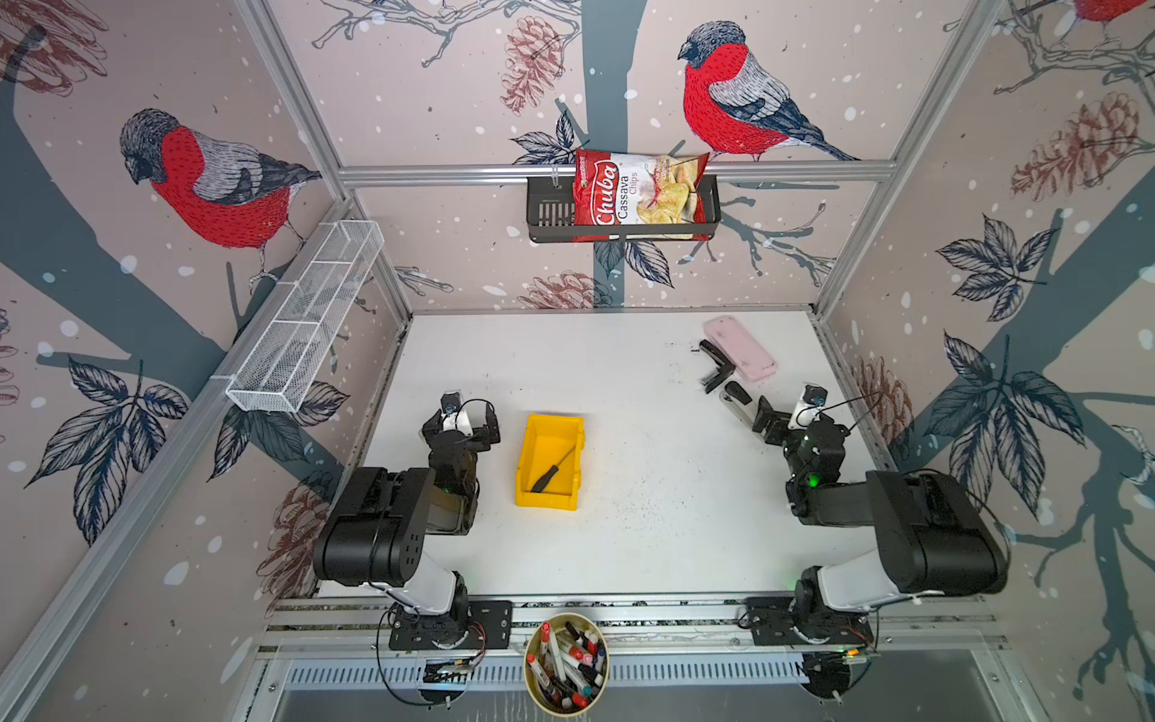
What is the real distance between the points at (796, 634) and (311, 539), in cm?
91.7
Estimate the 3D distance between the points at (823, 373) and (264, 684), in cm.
127.5
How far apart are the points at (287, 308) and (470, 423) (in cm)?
37.2
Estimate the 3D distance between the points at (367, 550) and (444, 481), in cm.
26.1
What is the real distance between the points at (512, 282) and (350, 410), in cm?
51.1
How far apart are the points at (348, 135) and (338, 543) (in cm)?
81.9
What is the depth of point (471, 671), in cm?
71.1
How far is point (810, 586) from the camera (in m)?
0.672
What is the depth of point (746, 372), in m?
1.070
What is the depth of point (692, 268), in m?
1.184
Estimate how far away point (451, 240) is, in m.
1.104
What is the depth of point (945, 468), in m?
0.839
